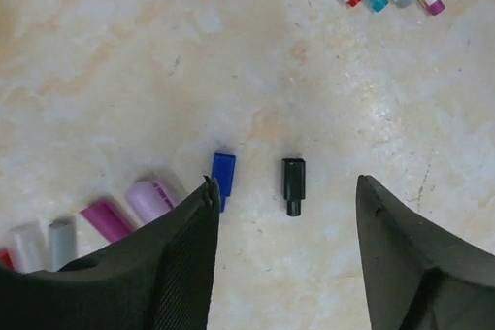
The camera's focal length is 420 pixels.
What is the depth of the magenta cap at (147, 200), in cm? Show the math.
True span ≈ 2.0 cm
Endpoints: (135, 210), (165, 187)
Span in pixels = sqrt((165 - 135)^2 + (210 - 187)^2) = 38 px
Distance from the camera = focal length * true span / span in pixels = 420 * 2.0 / 38 = 22.1 cm
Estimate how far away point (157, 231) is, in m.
0.10
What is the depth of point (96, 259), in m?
0.08
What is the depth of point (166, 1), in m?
0.23
